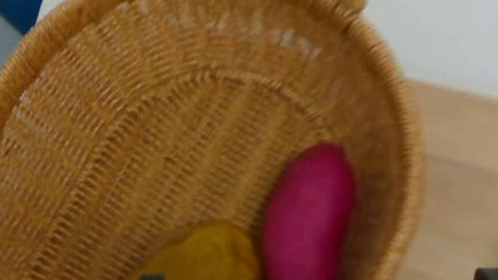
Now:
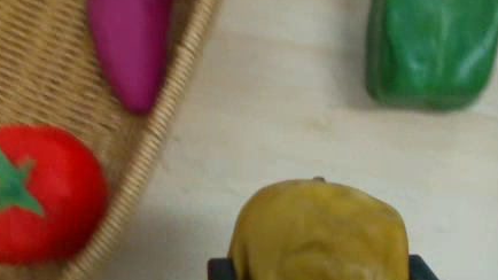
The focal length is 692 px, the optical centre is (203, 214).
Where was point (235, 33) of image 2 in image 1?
[400, 268]
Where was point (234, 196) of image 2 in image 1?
out of view
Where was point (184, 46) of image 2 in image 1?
out of view
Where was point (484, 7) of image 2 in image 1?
out of view
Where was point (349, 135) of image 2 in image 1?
out of view
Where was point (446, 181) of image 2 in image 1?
out of view
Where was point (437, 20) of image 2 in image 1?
out of view
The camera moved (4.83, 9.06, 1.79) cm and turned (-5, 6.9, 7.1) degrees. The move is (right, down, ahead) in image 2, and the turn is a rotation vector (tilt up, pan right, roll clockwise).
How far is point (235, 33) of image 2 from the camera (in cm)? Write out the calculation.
In image 1: (400, 268)
Lens distortion: small
Corrected for the turn = (400, 268) rotated by (5, -6.9, -7.1) degrees = (314, 188)
Disparity in y = 188 − 33 = 155 px
Pixels from centre = 188 − 214 = -26 px
Depth = (focal length × move down − pixels from centre × move ahead) / disparity = (692 × 9.06 − (-26) × 1.79) / 155 = (6269.52 − (-46.54)) / 155 = 6316.06 / 155 = 40.7 cm
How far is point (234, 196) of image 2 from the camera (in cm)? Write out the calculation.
In image 1: out of view, so can't triangulate
Depth by eye ≈ 39.8 cm
